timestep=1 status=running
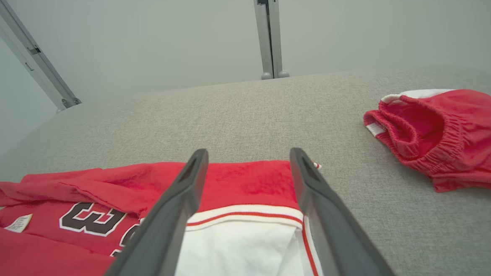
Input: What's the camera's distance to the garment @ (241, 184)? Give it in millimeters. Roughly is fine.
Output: 221 millimetres
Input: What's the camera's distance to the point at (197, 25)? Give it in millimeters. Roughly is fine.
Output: 734 millimetres
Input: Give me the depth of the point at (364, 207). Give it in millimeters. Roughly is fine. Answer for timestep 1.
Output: 202 millimetres
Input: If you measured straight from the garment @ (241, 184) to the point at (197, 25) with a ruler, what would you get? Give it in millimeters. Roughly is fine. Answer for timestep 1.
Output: 706 millimetres
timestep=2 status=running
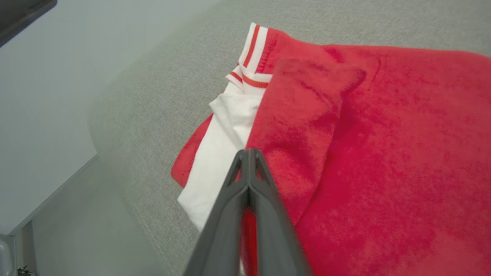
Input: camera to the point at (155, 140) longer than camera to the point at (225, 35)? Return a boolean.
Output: False
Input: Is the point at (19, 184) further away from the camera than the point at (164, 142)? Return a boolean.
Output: True
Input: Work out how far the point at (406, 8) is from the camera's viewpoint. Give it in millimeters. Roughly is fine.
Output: 220 millimetres
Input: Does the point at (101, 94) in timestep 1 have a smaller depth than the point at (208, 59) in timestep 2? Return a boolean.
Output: False
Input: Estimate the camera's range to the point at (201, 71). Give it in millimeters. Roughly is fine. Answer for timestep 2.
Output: 267 millimetres
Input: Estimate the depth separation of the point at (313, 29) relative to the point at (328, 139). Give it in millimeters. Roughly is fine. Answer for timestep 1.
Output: 405 millimetres
